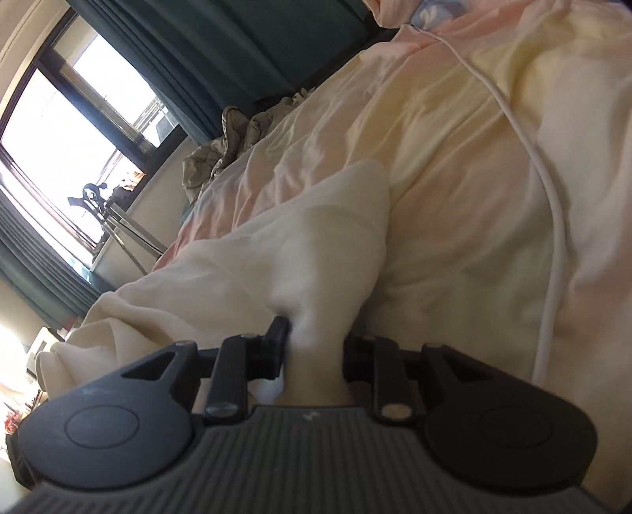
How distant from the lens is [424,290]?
14.5 cm

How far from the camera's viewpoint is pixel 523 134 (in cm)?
13.3

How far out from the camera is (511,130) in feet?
0.482

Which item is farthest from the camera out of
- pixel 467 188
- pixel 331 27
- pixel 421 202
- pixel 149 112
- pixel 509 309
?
pixel 149 112

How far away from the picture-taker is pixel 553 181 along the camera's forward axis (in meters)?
0.106

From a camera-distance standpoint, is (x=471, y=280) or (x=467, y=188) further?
(x=467, y=188)

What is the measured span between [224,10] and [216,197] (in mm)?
1337

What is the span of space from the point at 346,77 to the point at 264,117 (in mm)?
636

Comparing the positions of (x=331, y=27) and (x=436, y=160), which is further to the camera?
(x=331, y=27)

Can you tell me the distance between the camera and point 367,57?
0.473 meters

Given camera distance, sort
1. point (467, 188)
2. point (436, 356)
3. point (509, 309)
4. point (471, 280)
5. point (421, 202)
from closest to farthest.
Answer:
1. point (436, 356)
2. point (509, 309)
3. point (471, 280)
4. point (467, 188)
5. point (421, 202)

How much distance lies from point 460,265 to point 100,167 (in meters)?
2.100

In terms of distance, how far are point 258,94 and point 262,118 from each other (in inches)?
18.05

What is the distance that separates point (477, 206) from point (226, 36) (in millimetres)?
1587

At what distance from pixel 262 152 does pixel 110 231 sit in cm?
116.8

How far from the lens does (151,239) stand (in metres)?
1.279

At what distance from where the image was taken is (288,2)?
1.148 meters

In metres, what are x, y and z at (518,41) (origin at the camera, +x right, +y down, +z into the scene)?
(0.184, -0.187, 0.157)

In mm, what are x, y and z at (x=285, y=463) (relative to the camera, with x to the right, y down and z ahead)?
(-4, 37, 43)

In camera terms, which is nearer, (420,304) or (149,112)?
(420,304)

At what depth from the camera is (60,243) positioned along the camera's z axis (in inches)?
58.02

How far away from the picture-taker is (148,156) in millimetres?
1535

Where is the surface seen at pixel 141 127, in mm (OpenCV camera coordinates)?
(-1031, -777, 1474)
